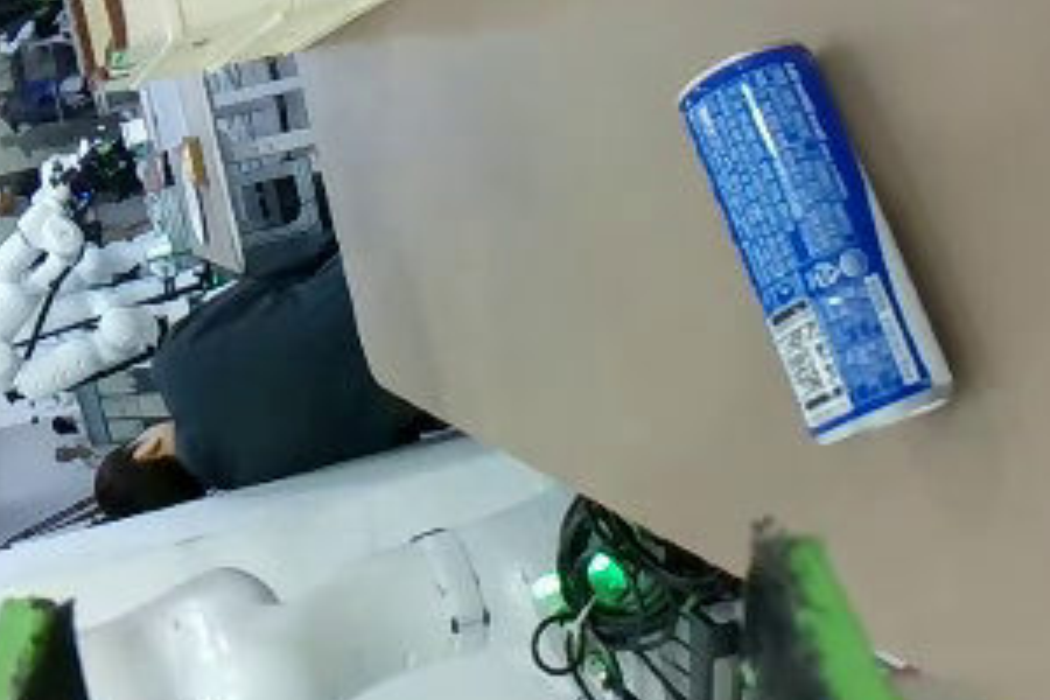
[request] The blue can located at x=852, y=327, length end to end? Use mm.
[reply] 131 millimeters
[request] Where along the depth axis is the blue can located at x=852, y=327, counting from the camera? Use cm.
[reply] 39.2 centimeters
